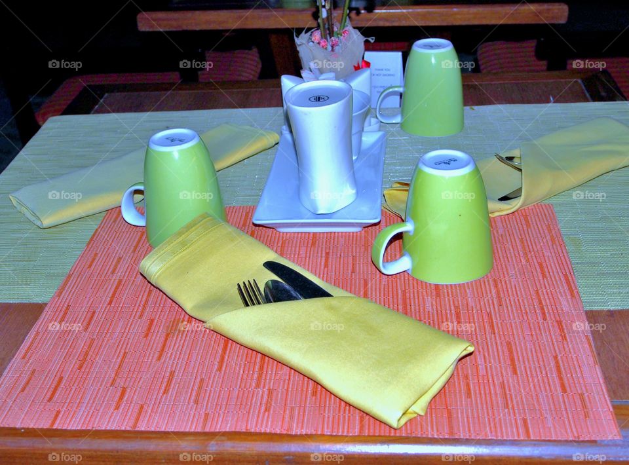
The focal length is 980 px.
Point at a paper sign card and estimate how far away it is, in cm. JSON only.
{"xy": [385, 76], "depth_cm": 112.1}
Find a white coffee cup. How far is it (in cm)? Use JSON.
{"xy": [323, 143], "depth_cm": 81.1}
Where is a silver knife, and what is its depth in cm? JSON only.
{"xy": [297, 280], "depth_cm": 75.2}
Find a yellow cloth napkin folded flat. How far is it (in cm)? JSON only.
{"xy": [305, 327], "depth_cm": 69.9}
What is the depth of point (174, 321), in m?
0.757
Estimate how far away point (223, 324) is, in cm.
71.4
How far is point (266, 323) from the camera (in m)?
0.706
